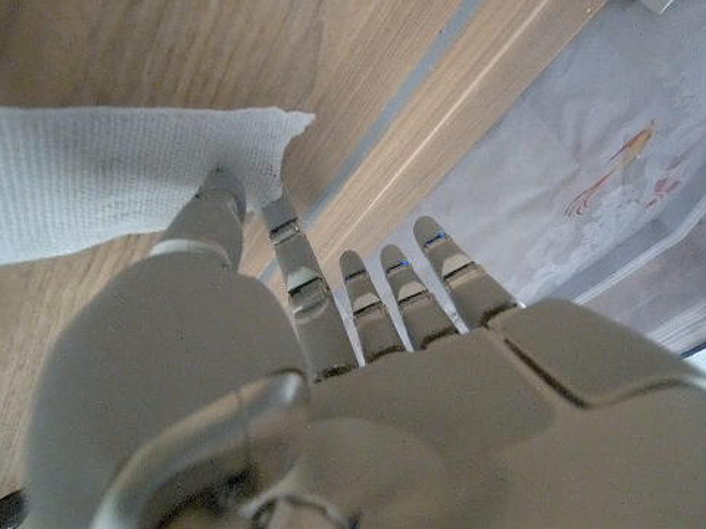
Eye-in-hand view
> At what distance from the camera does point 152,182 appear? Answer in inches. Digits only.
4.6
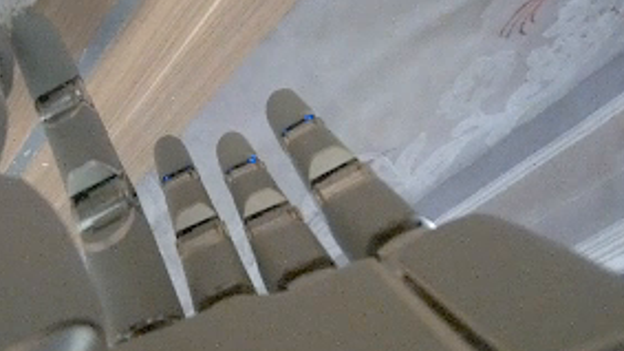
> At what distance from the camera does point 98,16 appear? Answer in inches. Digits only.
7.6
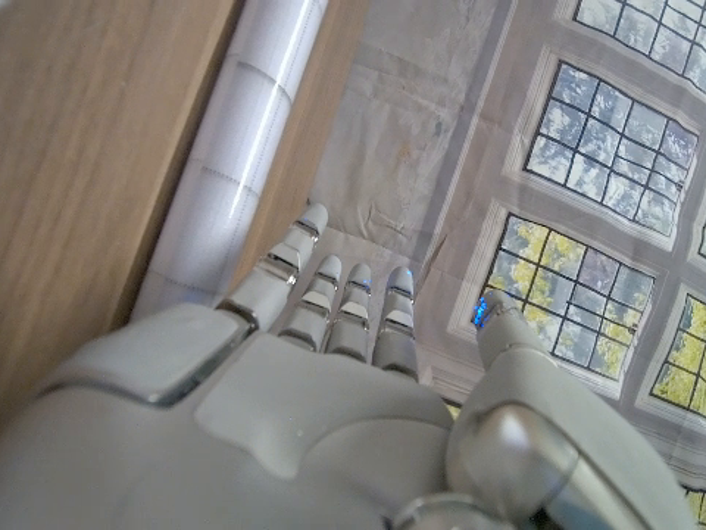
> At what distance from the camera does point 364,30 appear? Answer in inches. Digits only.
19.9
